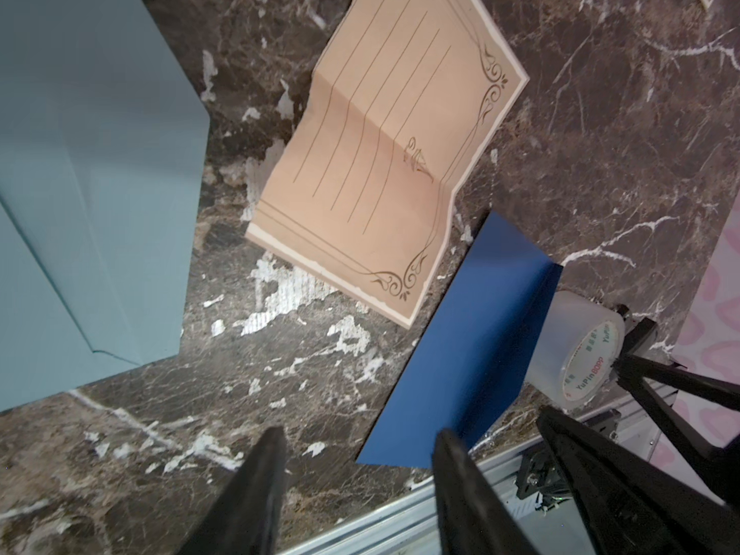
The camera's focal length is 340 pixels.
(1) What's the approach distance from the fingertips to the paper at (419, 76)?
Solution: The remaining forward travel before the fingers are even with the paper at (419, 76) is 16.3 cm.
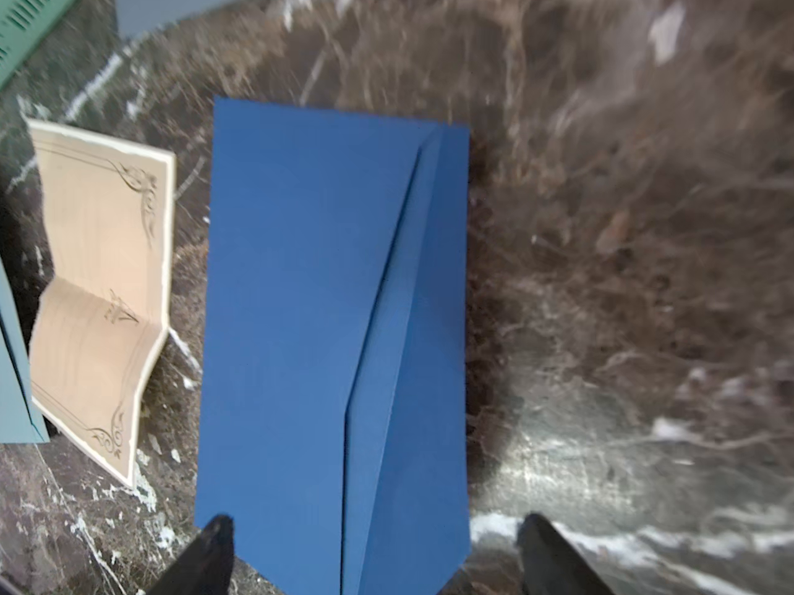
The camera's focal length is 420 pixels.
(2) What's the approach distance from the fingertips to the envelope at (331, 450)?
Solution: The remaining forward travel before the fingers are even with the envelope at (331, 450) is 6.6 cm.
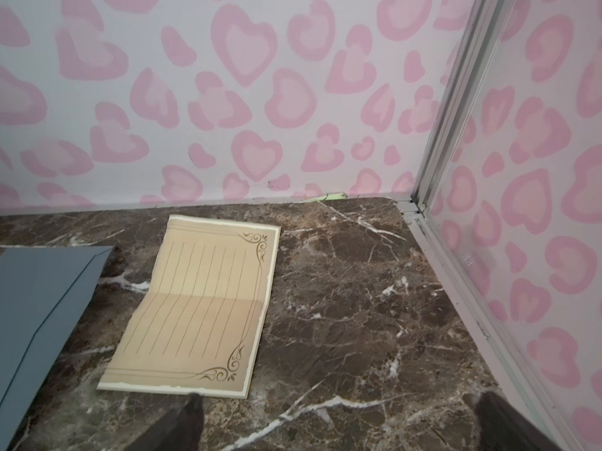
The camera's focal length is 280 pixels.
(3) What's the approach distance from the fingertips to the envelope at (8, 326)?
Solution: The remaining forward travel before the fingers are even with the envelope at (8, 326) is 13.9 cm.
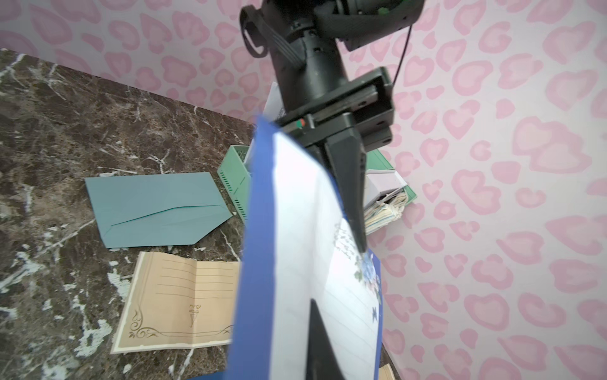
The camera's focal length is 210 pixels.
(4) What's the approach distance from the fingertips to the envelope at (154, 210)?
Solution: The remaining forward travel before the fingers are even with the envelope at (154, 210) is 26.9 cm.
